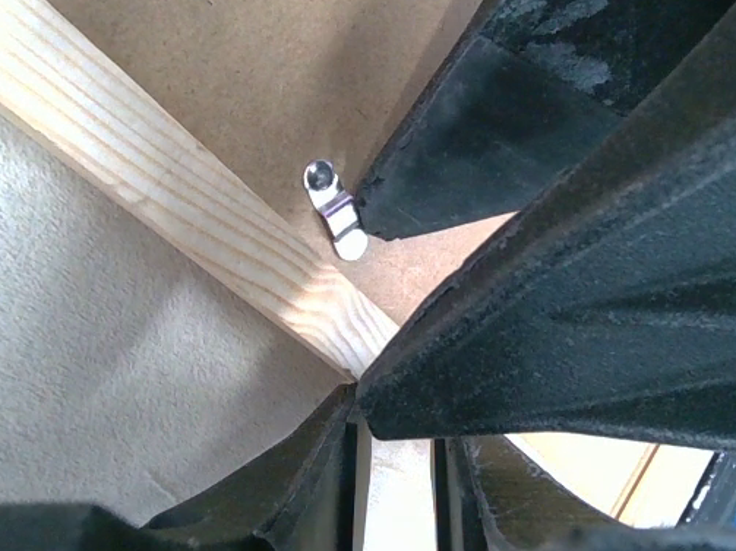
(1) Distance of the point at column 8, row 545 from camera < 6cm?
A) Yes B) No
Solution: A
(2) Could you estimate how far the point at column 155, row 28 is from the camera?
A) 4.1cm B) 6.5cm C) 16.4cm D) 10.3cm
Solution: D
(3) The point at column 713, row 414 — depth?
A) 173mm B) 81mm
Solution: B
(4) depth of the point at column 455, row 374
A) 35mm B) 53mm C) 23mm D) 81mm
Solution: D
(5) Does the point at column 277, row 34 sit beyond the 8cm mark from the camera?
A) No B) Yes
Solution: B
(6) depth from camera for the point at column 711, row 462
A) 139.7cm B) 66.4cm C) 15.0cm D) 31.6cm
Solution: D
